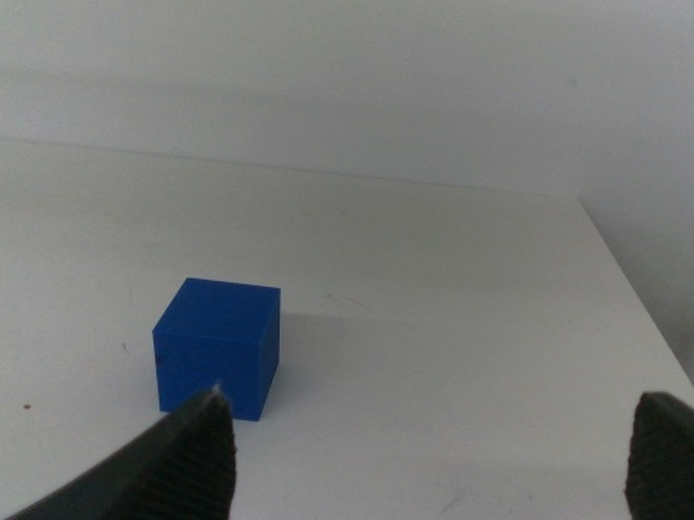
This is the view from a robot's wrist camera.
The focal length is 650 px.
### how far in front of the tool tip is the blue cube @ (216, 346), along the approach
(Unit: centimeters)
18 cm or so.

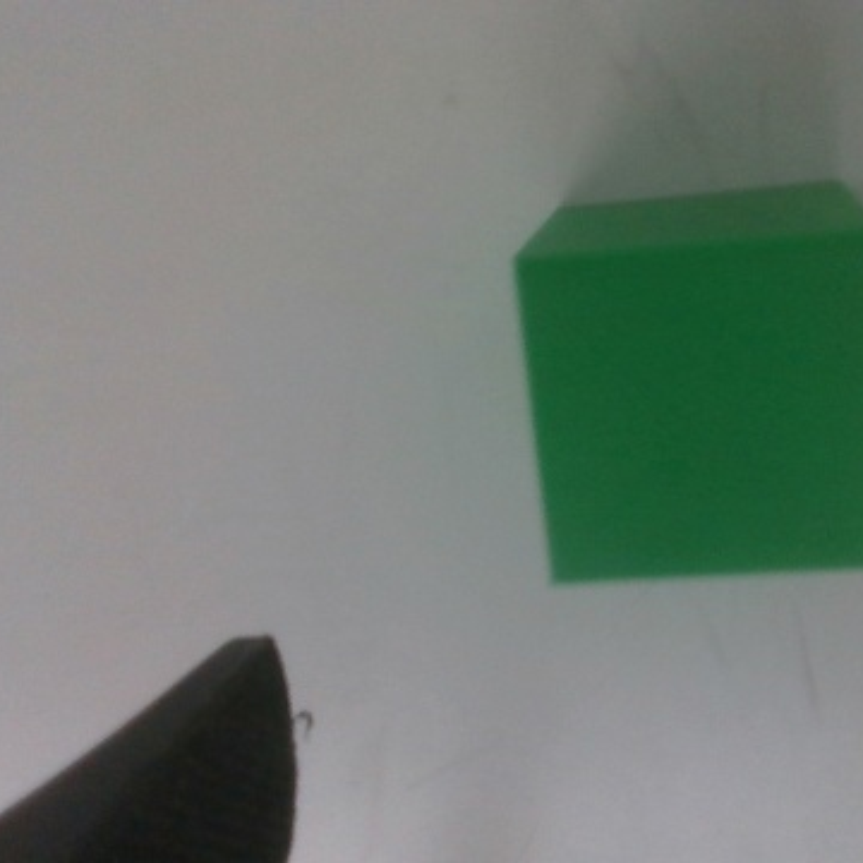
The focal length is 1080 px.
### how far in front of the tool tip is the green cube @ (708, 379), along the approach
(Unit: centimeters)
4 cm or so.

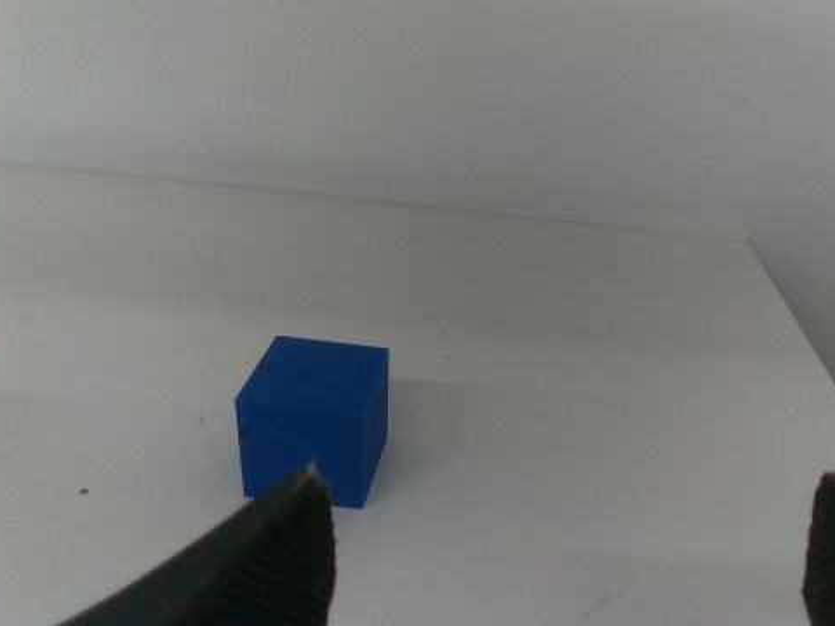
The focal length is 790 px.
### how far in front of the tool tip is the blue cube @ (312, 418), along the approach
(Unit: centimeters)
18 cm or so.

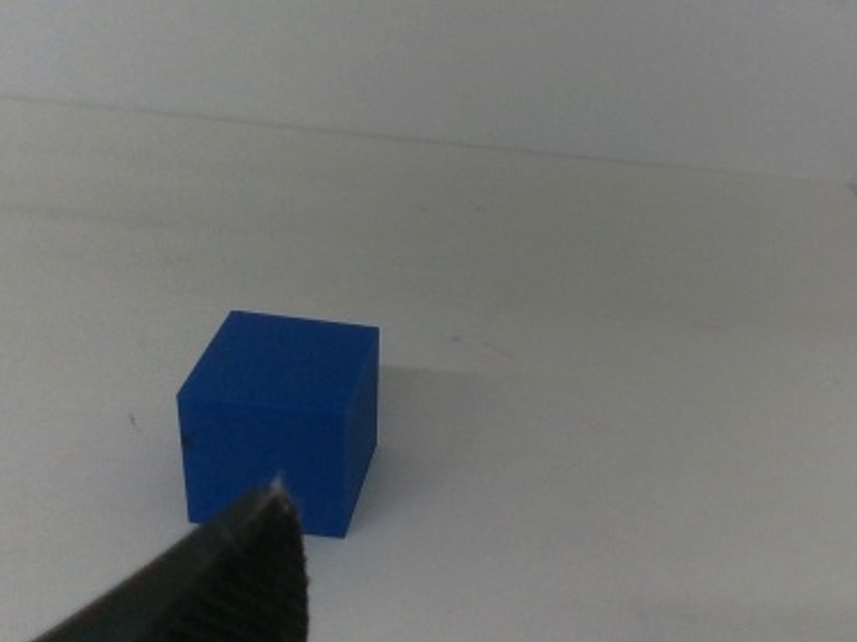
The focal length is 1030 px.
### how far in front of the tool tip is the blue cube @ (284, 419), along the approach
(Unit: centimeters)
18 cm or so.

